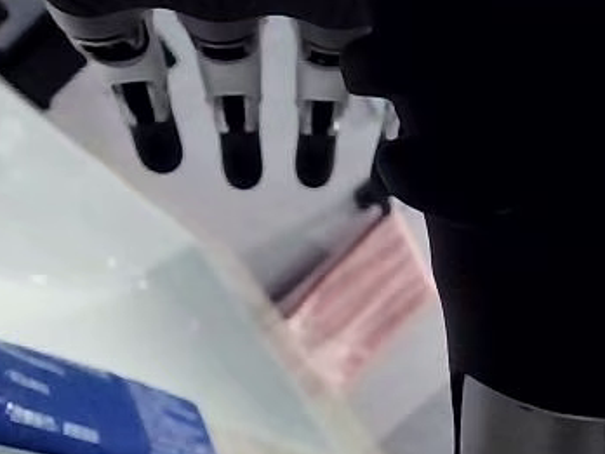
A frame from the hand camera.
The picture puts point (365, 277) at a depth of 88.0cm.
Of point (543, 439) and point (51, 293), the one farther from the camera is point (51, 293).
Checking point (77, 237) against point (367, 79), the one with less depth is point (367, 79).
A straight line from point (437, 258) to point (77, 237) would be 46.9cm long.
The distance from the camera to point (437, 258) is 7.1cm.
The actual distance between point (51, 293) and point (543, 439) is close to 48.8cm.
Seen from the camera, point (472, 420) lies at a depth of 7.8cm.
